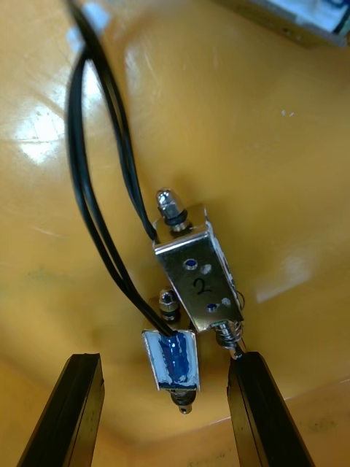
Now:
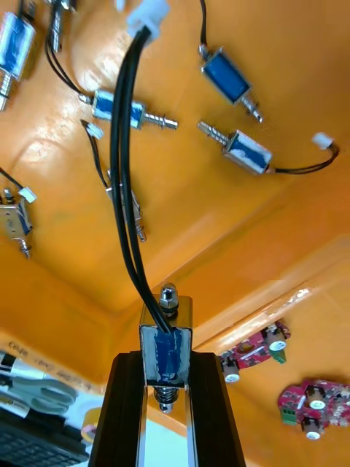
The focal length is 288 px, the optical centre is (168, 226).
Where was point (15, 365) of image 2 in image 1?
out of view
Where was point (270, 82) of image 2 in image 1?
out of view
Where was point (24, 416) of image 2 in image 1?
out of view
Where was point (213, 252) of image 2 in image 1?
out of view
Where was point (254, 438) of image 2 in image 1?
out of view
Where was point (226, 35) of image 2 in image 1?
out of view
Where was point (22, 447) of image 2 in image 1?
out of view
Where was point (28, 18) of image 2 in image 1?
out of view
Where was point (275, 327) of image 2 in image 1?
out of view
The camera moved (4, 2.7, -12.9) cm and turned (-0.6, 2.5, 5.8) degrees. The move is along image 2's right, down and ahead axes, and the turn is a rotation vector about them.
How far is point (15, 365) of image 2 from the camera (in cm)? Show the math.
Same point in image 1: out of view, so can't triangulate
Depth ~ 30.7 cm
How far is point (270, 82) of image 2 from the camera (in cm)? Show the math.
Same point in image 1: out of view, so can't triangulate
Depth ~ 17.3 cm
